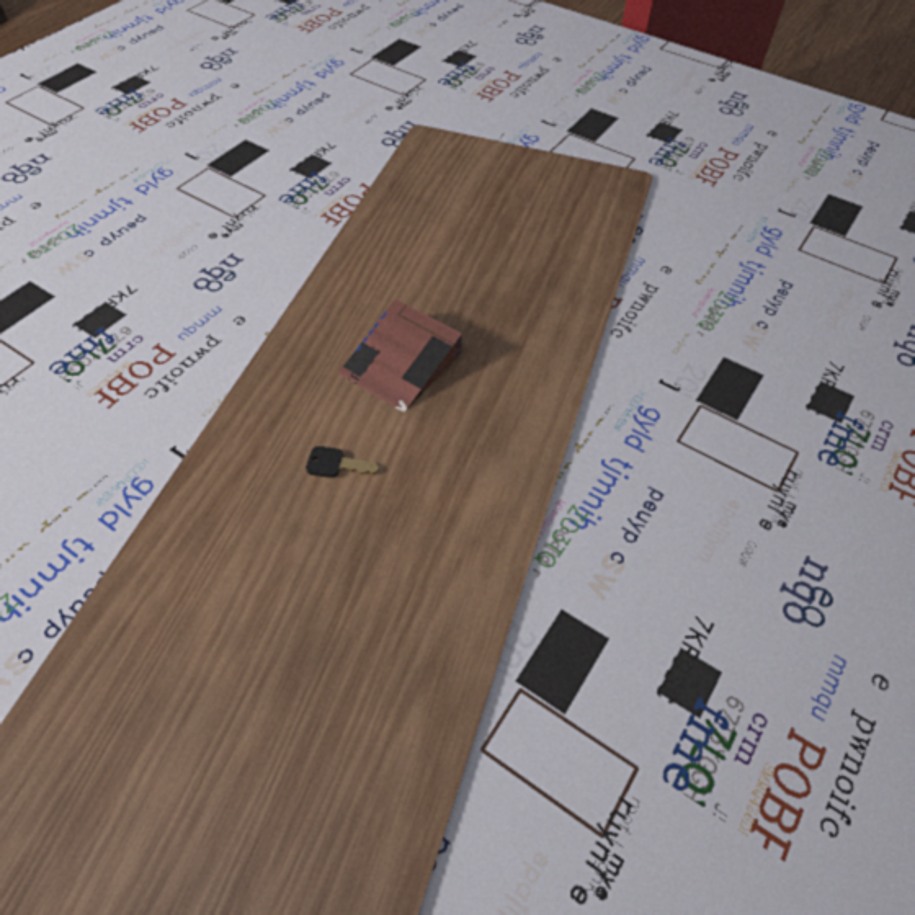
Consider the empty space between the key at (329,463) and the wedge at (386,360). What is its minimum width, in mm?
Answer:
45 mm
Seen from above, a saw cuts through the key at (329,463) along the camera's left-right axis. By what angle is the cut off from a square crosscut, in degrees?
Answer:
81°
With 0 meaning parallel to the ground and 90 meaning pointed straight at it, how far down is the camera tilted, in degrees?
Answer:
55°
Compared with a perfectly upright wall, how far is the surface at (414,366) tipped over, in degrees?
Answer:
73°
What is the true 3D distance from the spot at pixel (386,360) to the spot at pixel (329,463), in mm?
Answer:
88 mm
